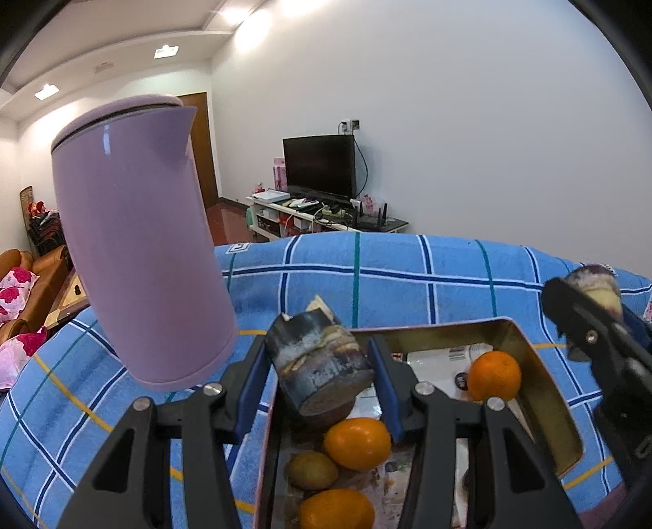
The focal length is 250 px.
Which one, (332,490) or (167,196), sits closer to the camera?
(332,490)

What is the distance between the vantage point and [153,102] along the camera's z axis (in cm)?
10.0

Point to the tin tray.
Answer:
[542, 374]

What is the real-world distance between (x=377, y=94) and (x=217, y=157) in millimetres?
3212

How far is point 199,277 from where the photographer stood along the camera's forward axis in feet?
0.578

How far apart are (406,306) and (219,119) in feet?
13.375

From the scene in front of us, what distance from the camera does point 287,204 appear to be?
186.4 centimetres

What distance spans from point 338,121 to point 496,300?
1757 mm

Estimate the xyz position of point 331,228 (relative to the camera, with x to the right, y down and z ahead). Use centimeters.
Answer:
(7.5, -30.6, 149.7)

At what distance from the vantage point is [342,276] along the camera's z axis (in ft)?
0.829

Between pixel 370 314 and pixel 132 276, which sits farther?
pixel 370 314

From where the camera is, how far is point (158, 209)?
131 millimetres

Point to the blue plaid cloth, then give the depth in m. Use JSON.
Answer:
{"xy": [408, 281], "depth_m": 0.244}

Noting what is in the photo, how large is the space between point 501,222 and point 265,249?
124.5 centimetres

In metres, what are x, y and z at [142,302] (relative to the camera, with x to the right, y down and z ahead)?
(-0.123, 0.016, 0.140)

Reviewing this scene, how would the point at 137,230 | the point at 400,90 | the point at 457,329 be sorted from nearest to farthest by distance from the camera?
the point at 137,230 → the point at 457,329 → the point at 400,90

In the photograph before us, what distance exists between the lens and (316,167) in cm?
171.0

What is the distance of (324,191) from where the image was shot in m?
1.761

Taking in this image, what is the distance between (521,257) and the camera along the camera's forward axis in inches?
9.27

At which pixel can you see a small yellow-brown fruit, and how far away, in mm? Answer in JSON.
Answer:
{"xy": [312, 470], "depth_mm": 107}
